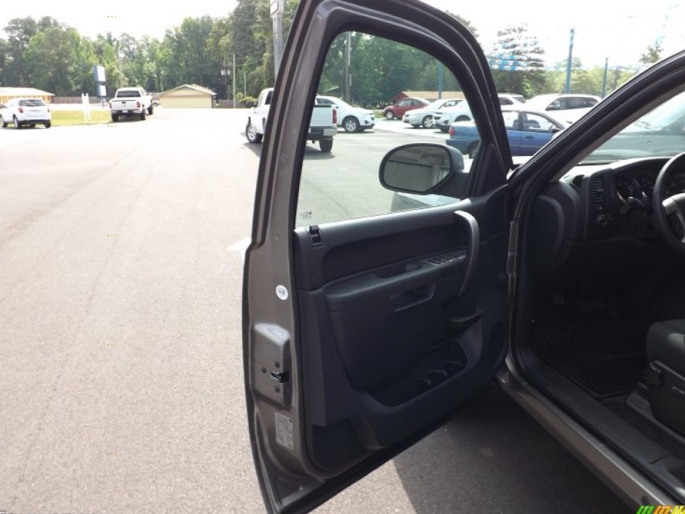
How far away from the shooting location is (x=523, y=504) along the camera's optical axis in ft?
7.94

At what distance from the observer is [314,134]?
181cm

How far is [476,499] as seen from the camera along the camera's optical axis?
2.46m

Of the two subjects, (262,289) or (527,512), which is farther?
(527,512)

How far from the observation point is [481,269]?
2.33 meters

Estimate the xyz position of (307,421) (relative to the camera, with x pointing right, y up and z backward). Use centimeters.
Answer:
(-11, -51, -175)

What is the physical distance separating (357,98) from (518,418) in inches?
76.8

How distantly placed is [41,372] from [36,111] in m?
28.9

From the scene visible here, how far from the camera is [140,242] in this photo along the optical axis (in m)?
6.67

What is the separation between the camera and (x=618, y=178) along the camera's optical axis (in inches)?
108

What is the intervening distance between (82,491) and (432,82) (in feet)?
7.73

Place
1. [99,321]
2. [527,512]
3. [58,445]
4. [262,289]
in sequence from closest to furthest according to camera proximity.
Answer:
[262,289] → [527,512] → [58,445] → [99,321]

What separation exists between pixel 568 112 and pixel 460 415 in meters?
13.0

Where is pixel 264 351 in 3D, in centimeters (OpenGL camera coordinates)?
(-25, -30, -180)

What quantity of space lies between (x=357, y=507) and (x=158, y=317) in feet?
8.56

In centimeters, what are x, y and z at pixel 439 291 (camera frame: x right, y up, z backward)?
(37, -13, -214)

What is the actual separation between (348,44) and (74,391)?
2658mm

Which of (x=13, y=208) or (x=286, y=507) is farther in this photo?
(x=13, y=208)

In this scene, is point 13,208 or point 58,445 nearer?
point 58,445

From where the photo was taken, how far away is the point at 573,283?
2.94 m

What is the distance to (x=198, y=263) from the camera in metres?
5.88

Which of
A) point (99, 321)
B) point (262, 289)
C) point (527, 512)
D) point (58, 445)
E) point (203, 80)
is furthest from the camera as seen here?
point (203, 80)

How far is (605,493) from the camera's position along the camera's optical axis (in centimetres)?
249
